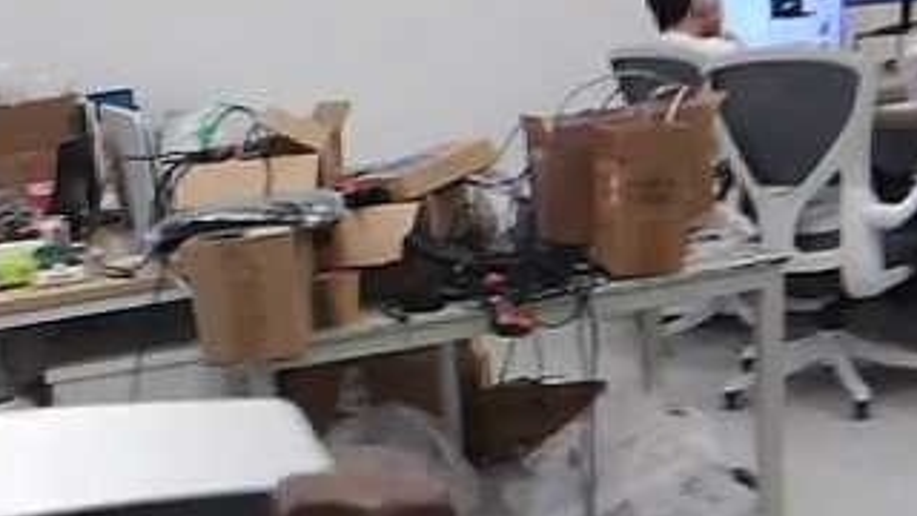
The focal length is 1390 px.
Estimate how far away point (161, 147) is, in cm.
324.3
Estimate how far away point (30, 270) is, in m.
3.01
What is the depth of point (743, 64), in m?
3.57
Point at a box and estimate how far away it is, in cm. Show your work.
Position in the image: (250, 279)
Endpoints: (246, 234), (262, 359)
Span in the image = √((262 − 246)² + (359 − 234)²) = 126 px
Physical span ≈ 20.0 cm
Depth = focal length × physical span / span in the image = 1390 × 20.0 / 126 = 220.6 cm
